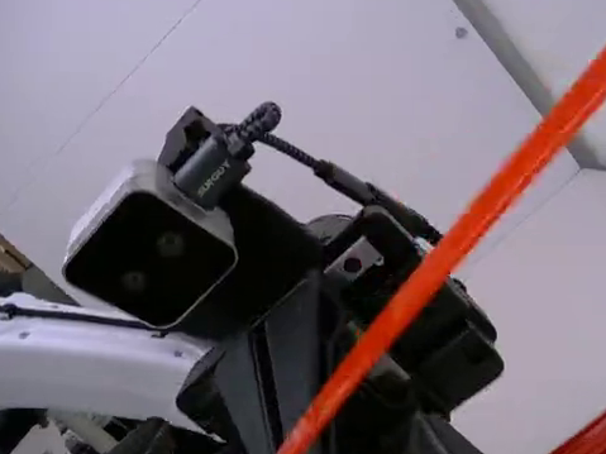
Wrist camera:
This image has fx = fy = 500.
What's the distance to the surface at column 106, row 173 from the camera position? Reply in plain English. Around 0.787 m.
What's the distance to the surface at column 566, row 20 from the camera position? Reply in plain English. Around 0.646 m.
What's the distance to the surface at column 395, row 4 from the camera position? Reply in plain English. Around 0.770 m.
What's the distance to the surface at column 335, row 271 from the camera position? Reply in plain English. Around 0.169 m.
